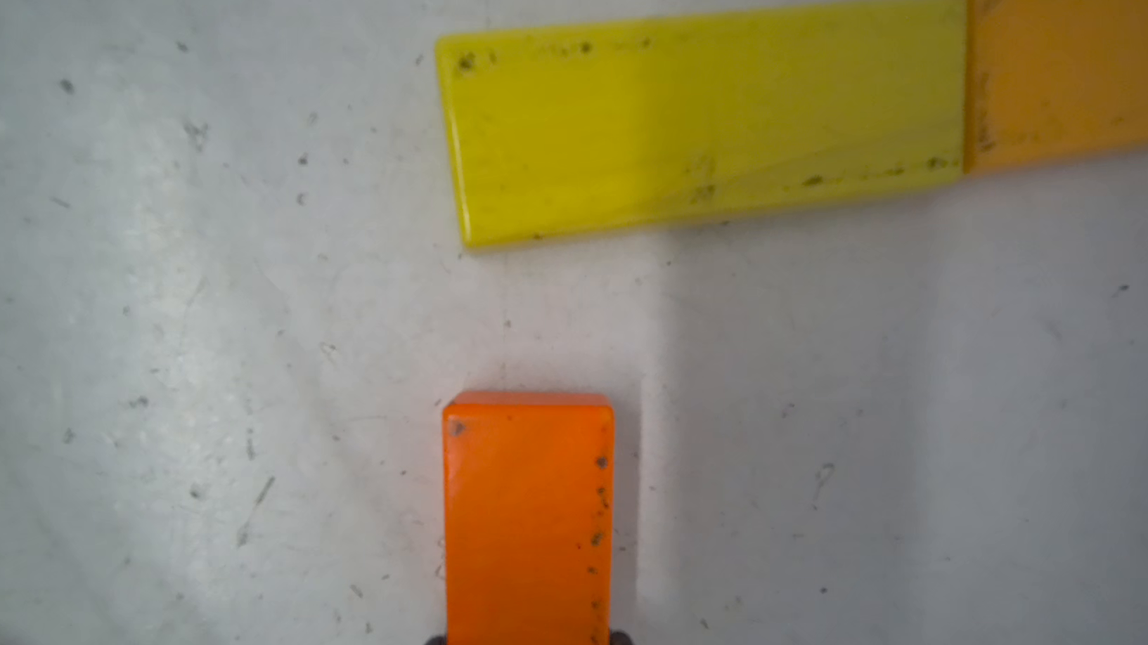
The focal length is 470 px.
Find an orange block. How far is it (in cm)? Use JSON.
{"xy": [528, 447], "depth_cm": 7.7}
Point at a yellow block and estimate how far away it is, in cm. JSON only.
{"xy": [617, 124], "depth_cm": 7.4}
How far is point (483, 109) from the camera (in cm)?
7.1
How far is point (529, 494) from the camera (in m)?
0.08
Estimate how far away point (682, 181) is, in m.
0.08
